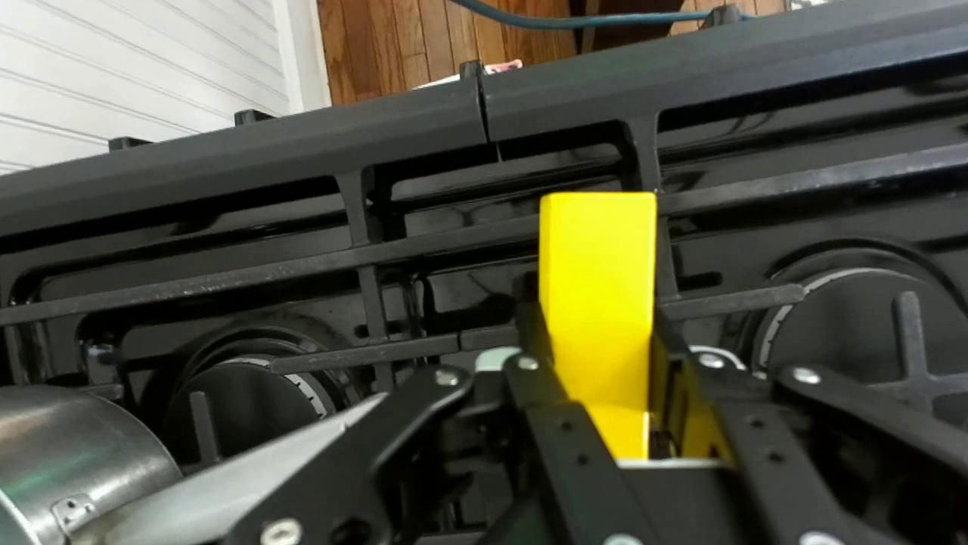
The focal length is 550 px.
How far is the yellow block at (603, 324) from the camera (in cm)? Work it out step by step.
Actual size: about 2.9 cm
Edge pixels: (546, 322), (651, 326)
Size in pixels = sqrt((651 - 546)^2 + (326 - 322)^2) = 105 px
Depth = focal length * actual size / size in pixels = 550 * 2.9 / 105 = 15.2 cm
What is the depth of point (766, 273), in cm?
31.2
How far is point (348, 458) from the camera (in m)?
0.095
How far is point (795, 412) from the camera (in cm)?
11.7
